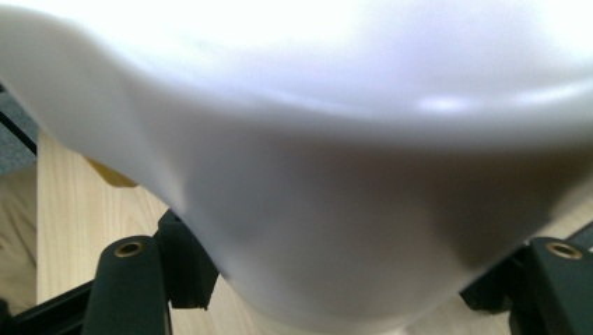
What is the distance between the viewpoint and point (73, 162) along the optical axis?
0.28 m

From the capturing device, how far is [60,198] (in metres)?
0.26

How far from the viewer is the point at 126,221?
9.93 inches

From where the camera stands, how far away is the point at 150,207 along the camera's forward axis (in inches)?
10.19

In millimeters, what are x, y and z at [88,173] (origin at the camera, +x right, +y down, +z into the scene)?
(-189, 6, 276)

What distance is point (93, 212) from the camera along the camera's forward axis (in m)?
0.26

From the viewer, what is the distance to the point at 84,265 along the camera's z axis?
0.23m

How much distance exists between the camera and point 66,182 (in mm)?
271

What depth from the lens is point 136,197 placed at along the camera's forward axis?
263 millimetres

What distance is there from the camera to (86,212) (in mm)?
256
